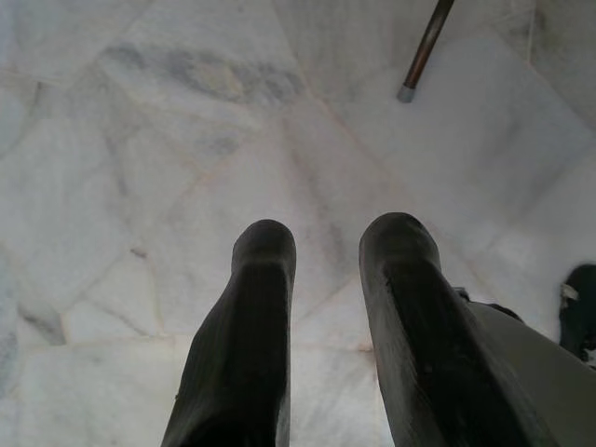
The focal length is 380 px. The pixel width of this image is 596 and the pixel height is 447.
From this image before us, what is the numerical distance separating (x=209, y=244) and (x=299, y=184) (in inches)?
7.26

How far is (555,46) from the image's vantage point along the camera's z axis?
0.588 meters

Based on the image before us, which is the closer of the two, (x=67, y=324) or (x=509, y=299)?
(x=509, y=299)

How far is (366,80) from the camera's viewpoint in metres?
0.619

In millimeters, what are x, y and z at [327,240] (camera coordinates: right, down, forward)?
(42, 32, 629)

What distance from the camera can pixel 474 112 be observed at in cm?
59.8

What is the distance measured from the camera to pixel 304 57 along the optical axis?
0.631 meters

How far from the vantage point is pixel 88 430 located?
2.275 feet

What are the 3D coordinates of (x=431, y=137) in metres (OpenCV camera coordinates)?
(0.206, -0.134, 0.606)

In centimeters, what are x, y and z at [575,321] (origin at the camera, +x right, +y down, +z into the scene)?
(42.0, 15.4, 58.2)

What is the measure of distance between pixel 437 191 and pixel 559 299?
0.821 feet

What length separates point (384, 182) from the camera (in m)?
0.616

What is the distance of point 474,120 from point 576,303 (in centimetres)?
32.2

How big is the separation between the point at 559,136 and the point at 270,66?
47.0 cm

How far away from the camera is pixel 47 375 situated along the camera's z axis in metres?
0.695

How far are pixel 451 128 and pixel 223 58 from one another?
39.4 centimetres

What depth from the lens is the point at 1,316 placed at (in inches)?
27.54

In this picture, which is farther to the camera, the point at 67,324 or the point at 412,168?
the point at 67,324

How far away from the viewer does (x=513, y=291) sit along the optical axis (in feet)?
1.950

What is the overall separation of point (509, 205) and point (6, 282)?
2.911 feet

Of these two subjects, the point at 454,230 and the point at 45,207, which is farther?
the point at 45,207
